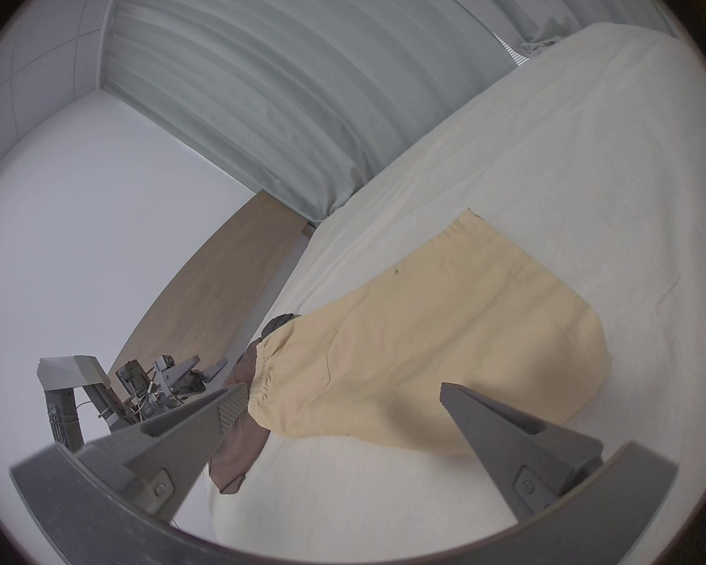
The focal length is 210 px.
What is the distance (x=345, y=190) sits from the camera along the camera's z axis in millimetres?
1168

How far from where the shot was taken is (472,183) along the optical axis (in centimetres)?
30.4

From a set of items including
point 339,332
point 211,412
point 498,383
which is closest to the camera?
point 211,412

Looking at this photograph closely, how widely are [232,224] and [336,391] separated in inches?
45.79

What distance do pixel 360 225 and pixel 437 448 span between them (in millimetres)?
622

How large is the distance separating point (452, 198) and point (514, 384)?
0.31m

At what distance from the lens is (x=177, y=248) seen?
0.88m

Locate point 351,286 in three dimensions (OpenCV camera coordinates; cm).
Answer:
(-0.3, 0.8, 43.4)

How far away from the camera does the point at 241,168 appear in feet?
3.76

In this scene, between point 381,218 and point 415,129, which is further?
point 415,129

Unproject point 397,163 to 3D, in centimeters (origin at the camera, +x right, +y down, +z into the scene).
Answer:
(20.1, -52.2, 83.9)

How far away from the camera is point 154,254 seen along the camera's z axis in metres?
0.79

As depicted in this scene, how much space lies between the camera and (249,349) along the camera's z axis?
54.3 centimetres

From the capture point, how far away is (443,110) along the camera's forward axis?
28.65 inches

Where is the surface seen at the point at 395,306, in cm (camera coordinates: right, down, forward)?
(5.6, 3.0, 26.7)

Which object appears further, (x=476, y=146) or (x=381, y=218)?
(x=381, y=218)

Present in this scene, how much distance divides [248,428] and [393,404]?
364mm

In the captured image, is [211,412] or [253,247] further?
[253,247]

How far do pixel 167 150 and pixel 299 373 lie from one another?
5.574 feet

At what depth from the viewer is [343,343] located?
29.4 cm

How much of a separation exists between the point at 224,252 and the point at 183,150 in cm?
90.2

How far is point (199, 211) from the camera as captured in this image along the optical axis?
1009mm

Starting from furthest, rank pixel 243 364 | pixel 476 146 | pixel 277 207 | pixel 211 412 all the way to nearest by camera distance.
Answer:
pixel 277 207, pixel 243 364, pixel 476 146, pixel 211 412
